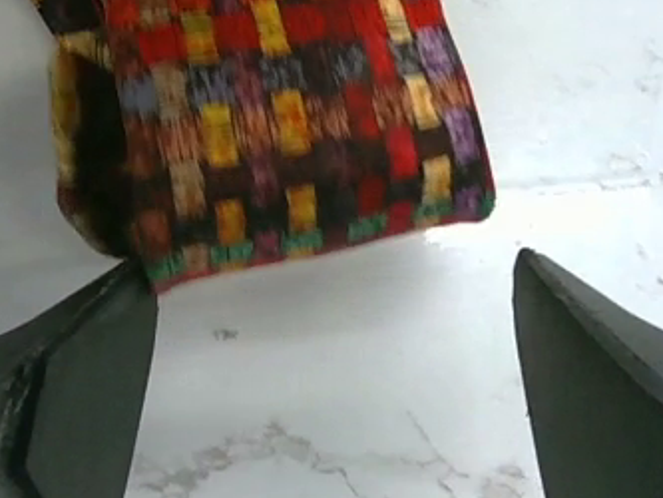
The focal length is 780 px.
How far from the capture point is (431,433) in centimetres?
20.4

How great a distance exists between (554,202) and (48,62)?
121 millimetres

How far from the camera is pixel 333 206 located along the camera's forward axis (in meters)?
0.134

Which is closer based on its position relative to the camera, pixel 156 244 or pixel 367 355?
pixel 156 244

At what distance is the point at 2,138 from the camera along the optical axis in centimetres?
16.9

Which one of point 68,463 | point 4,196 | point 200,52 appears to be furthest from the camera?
point 4,196

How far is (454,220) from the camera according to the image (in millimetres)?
142

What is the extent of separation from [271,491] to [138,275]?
0.089 meters

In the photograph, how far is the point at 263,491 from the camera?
0.203 m

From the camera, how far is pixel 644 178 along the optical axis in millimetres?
191

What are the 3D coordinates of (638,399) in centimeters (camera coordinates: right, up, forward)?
(3.5, -1.7, 9.0)

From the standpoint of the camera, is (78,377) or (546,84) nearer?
(78,377)

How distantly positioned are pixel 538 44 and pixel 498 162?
2.9cm

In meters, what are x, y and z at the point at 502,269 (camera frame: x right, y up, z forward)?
(0.042, -0.005, 0.193)

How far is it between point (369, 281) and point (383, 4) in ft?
0.248

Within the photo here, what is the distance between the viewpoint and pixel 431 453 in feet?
0.676

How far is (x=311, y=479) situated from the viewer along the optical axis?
20.4cm

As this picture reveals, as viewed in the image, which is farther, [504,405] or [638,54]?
[504,405]

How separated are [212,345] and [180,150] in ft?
0.240

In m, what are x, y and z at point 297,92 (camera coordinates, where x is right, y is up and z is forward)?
(-0.006, 0.026, 0.130)

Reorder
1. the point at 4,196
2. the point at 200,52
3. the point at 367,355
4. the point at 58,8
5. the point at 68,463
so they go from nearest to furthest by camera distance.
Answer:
the point at 68,463, the point at 200,52, the point at 58,8, the point at 4,196, the point at 367,355

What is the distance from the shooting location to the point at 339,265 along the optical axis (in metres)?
0.188

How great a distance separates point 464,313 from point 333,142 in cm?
8.0
